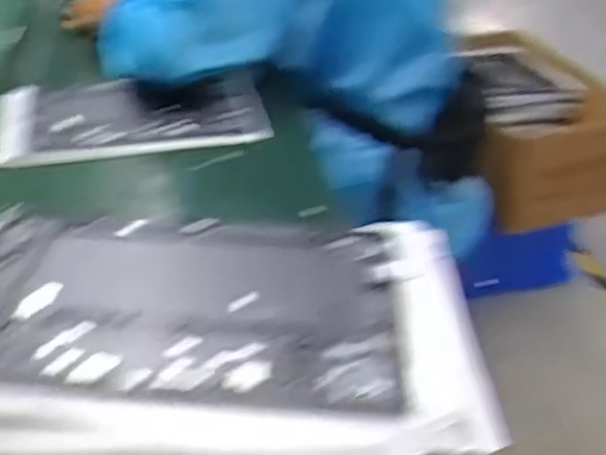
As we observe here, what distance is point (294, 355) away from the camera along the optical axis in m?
0.422

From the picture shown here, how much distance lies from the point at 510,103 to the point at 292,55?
708 millimetres

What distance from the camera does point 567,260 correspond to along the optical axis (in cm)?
184.8

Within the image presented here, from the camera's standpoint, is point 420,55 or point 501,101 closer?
point 420,55

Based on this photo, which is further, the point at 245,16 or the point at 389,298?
the point at 245,16

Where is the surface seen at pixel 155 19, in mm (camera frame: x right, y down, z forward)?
(-171, -241, 938)

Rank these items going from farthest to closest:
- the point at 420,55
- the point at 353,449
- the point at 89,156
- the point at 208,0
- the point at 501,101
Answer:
the point at 501,101 > the point at 420,55 > the point at 208,0 > the point at 89,156 > the point at 353,449

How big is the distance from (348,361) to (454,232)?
0.836 metres

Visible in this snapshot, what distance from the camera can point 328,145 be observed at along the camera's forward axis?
3.824ft

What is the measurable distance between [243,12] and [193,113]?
0.137 meters

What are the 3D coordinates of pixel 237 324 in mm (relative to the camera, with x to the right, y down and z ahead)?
(-36, 53, 446)

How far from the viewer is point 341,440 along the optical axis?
1.253 ft

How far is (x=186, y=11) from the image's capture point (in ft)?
3.056

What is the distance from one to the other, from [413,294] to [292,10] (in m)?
0.612

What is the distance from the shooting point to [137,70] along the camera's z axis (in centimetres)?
98.1

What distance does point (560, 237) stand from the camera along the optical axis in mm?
1787

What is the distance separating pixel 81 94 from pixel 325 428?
70.0 cm

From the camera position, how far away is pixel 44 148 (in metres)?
0.878

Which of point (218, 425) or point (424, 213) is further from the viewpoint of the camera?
point (424, 213)

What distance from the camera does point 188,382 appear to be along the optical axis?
40.7 centimetres

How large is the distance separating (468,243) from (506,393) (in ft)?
3.604

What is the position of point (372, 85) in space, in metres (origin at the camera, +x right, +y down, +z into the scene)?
(0.092, -0.190, 1.091)

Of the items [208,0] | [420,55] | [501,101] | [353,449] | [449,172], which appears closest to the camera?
[353,449]
